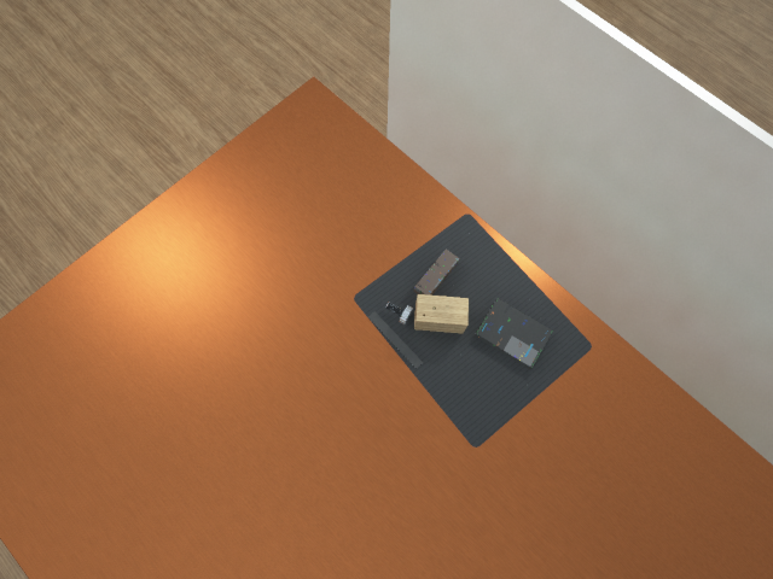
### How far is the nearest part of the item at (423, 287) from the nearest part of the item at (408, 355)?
8.9 cm

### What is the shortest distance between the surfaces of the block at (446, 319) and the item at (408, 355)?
3.4 cm

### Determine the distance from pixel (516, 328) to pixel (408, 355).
22.1 cm

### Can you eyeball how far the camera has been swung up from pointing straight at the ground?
19 deg

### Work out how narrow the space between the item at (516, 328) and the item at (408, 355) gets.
11.8 cm

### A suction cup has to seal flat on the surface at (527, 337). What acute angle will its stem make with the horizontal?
90 deg

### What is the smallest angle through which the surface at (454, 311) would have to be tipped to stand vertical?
89 deg

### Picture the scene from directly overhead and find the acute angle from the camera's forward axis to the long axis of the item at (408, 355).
45 deg

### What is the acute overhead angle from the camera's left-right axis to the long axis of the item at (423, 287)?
51 deg

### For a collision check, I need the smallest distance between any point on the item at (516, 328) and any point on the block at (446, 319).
2.3 cm

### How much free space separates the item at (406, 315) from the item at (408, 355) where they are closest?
2.1 cm

